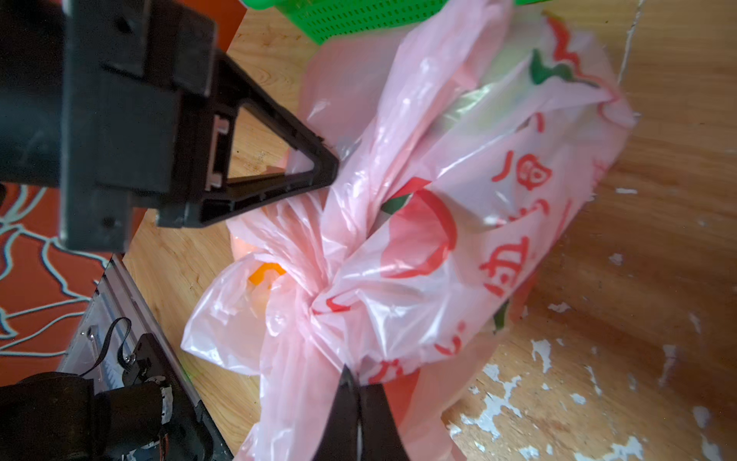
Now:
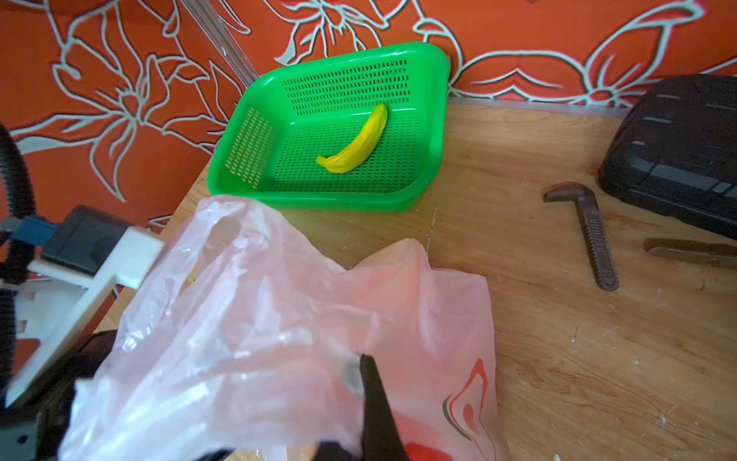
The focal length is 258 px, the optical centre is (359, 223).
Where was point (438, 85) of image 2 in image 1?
out of view
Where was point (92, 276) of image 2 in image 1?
moved
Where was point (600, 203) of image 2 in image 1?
out of view
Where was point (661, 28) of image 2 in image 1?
out of view
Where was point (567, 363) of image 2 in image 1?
out of view
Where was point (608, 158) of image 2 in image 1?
out of view
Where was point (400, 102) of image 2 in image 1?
out of view
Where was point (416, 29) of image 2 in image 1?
out of view
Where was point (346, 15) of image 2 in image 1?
out of view
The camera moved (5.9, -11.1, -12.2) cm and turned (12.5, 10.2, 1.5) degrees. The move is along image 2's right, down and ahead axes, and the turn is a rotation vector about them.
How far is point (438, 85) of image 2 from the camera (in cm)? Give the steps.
In image 1: out of view, so can't triangulate
Estimated depth ~ 34.7 cm
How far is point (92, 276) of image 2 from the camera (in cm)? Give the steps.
In image 1: it moved, so can't triangulate
Estimated depth ~ 13.9 cm
